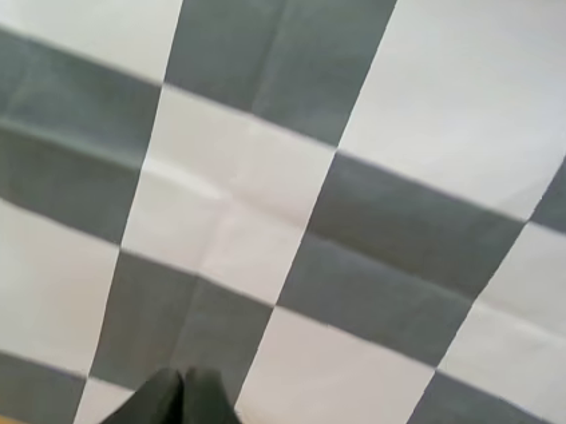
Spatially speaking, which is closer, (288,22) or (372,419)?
(288,22)

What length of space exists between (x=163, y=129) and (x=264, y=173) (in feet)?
0.31

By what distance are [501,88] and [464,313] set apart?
185 millimetres

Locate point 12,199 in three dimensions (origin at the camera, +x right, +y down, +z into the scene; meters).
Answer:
(-0.257, -0.012, 0.476)

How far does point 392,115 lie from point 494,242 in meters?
0.13

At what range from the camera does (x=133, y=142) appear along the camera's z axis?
453 mm

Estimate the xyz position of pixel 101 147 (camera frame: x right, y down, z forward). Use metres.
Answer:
(-0.162, -0.057, 0.455)

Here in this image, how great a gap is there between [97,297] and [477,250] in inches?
13.82

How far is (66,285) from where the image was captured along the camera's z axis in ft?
1.62

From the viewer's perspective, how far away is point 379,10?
39.7cm

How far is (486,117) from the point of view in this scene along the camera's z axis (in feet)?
1.32

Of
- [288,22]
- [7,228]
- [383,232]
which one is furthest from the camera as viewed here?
[7,228]

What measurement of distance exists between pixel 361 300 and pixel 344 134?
147 millimetres

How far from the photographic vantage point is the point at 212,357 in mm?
505

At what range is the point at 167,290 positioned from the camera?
49.0 centimetres

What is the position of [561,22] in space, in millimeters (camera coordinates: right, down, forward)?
(192, -131, 381)

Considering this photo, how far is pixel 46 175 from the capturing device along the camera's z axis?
0.47 metres

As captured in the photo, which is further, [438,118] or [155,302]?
[155,302]

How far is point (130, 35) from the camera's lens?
42.5cm

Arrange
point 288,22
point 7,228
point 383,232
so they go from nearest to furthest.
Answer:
point 288,22 → point 383,232 → point 7,228

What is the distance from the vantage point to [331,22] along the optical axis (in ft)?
1.32

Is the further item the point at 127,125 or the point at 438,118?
the point at 127,125

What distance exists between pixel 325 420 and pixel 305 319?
11.2 centimetres
